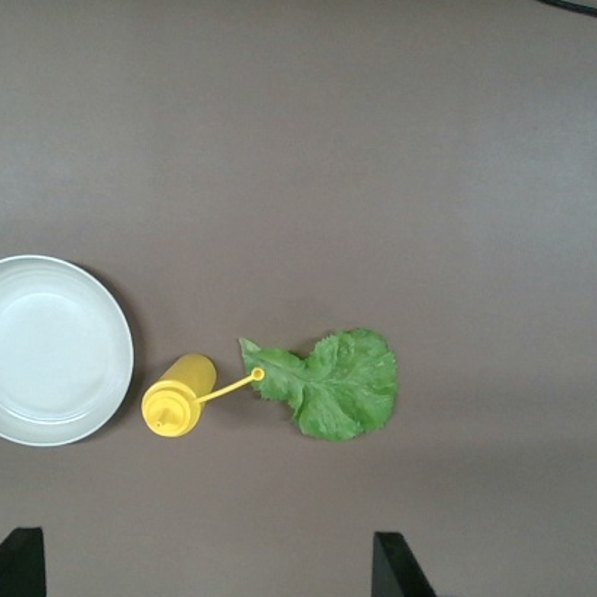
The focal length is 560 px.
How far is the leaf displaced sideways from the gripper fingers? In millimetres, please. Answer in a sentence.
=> Lining my fingers up with the leaf takes a sideways move of 104 mm to the right.
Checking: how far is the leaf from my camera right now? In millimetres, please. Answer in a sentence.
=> In this image, the depth of the leaf is roughly 573 mm.
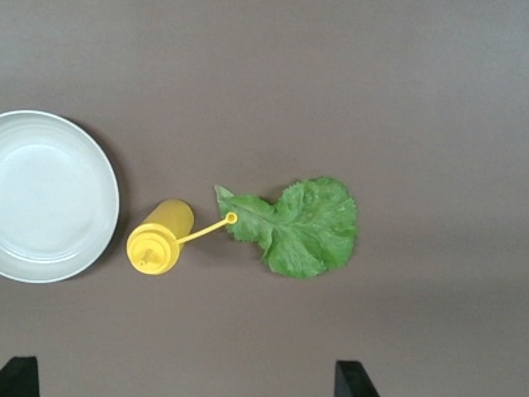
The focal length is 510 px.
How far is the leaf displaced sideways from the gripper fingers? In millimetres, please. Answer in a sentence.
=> Lining my fingers up with the leaf takes a sideways move of 107 mm to the right.
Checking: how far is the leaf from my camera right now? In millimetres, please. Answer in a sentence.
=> In this image, the depth of the leaf is roughly 573 mm.
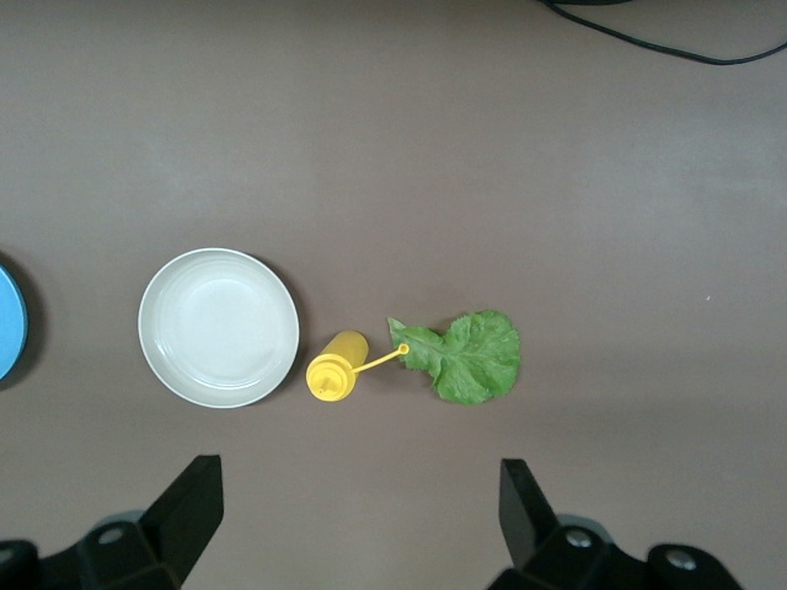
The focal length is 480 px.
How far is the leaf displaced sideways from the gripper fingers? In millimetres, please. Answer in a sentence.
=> Lining my fingers up with the leaf takes a sideways move of 105 mm to the right.
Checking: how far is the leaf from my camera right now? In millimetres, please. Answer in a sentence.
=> In this image, the depth of the leaf is roughly 577 mm.
